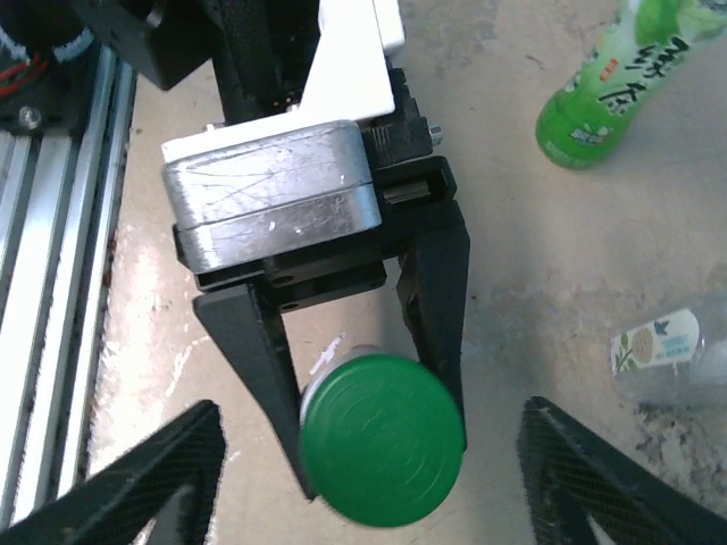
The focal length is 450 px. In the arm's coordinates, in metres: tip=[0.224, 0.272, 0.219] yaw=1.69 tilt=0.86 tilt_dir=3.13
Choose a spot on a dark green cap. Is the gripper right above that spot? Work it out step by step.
Dark green cap: at (382, 434)
Where the gripper would land: (363, 423)
Error right in the image ≈ 0.004 m
Error up in the image ≈ -0.002 m
Image right, in the arm's axes = (cos(yaw), sin(yaw)) = (cos(1.69), sin(1.69)) = (-0.119, 0.993)
Image up, in the arm's axes = (-sin(yaw), cos(yaw)) = (-0.993, -0.119)
Move = error right × image right + error up × image up = 0.004 × (-0.119, 0.993) + (-0.002) × (-0.993, -0.119) = (0.002, 0.004) m
Goal = tip + move = (0.224, 0.272) + (0.002, 0.004) = (0.226, 0.276) m
Length of the move = √(0.002² + 0.004²) = 0.004 m
Lined up (within 0.02 m)? 0.004 < 0.02, so yes
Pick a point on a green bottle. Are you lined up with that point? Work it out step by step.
Green bottle: at (652, 34)
Where the gripper would land: (363, 423)
Error right in the image ≈ 0.187 m
Error up in the image ≈ 0.226 m
Image right, in the arm's axes = (cos(yaw), sin(yaw)) = (cos(1.69), sin(1.69)) = (-0.119, 0.993)
Image up, in the arm's axes = (-sin(yaw), cos(yaw)) = (-0.993, -0.119)
Move = error right × image right + error up × image up = 0.187 × (-0.119, 0.993) + 0.226 × (-0.993, -0.119) = (-0.247, 0.159) m
Goal = tip + move = (0.224, 0.272) + (-0.247, 0.159) = (-0.023, 0.431) m
Length of the move = √((-0.247)² + 0.159²) = 0.294 m
Lined up (within 0.02 m)? 0.294 ≥ 0.02, so no
